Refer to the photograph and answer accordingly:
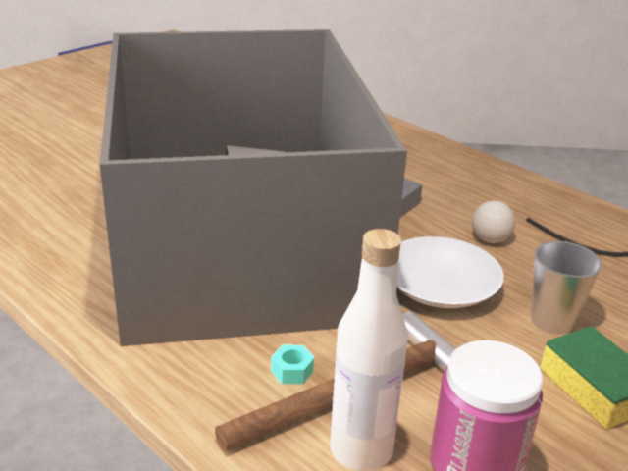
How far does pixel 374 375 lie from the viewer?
26.22 inches

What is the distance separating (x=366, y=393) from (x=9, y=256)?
0.548 meters

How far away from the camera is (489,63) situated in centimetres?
326.8

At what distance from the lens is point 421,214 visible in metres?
1.133

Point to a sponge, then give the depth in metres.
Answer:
(591,373), 0.794 metres

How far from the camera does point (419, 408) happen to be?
79.8cm

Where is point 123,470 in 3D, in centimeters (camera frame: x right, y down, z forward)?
(-44.1, 54.3, 183.7)

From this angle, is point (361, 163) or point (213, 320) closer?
point (361, 163)

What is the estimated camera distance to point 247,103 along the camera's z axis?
1160 mm

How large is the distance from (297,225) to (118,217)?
0.180 meters

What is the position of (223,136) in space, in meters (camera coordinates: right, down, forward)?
(-0.135, -0.146, 1.180)

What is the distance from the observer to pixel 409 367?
2.710 ft

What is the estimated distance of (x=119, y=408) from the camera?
0.798m

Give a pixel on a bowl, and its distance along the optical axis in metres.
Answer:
(446, 272), 1.002 metres

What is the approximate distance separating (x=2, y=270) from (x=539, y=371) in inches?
25.63

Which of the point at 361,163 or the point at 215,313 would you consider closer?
the point at 361,163

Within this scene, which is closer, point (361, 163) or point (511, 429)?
point (511, 429)

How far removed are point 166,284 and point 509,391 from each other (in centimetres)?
36.9

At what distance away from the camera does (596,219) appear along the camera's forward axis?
1.140m
